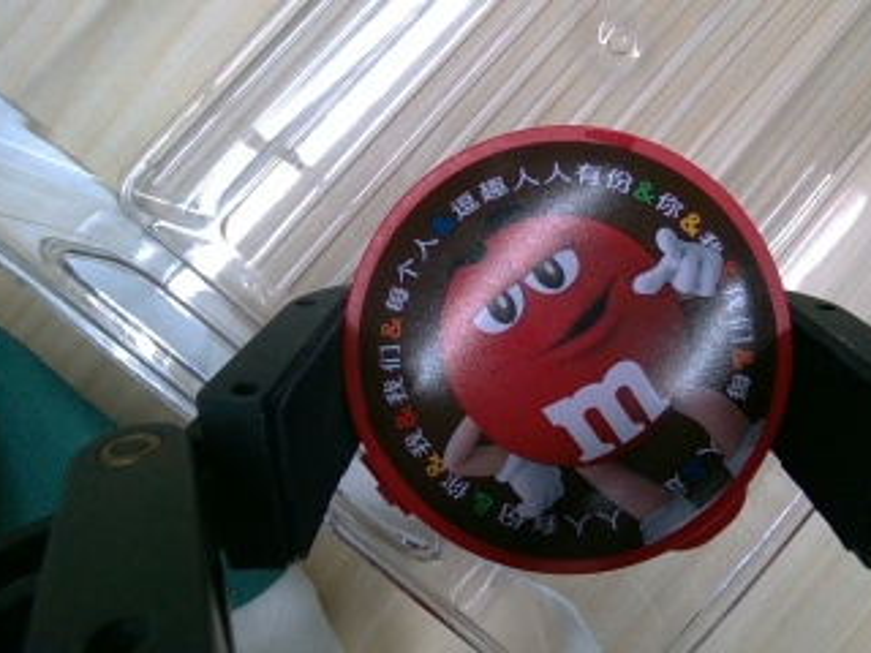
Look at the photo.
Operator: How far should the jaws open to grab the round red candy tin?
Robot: Somewhere near 0.064 meters.
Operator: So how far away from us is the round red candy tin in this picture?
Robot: Somewhere near 0.084 meters.
